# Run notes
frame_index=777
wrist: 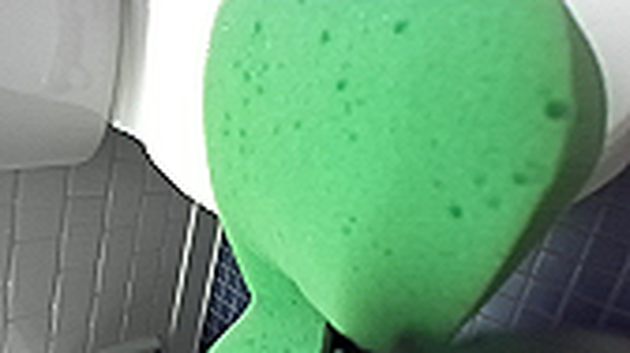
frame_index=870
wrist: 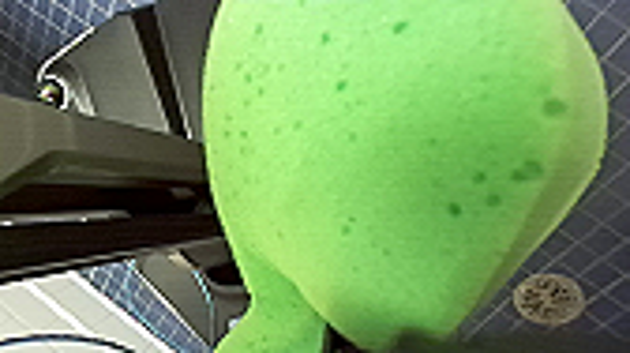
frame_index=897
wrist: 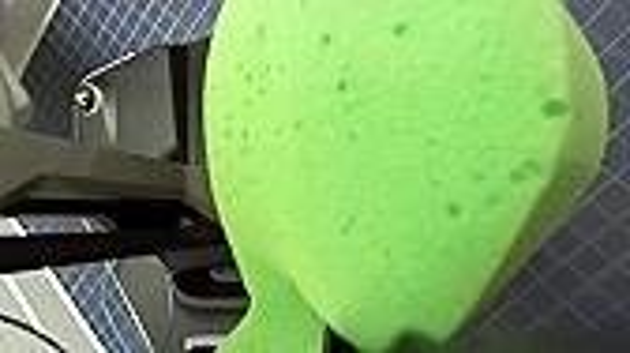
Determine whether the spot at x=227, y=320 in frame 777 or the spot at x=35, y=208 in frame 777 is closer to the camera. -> spot at x=35, y=208 in frame 777
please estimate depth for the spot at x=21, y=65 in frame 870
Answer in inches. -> 34.1
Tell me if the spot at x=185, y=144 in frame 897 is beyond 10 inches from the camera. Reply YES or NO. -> YES
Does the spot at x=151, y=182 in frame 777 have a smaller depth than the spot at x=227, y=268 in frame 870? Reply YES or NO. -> NO
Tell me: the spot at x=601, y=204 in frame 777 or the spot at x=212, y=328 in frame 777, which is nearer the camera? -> spot at x=601, y=204 in frame 777
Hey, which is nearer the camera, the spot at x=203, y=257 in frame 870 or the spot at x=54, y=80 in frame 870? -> spot at x=203, y=257 in frame 870
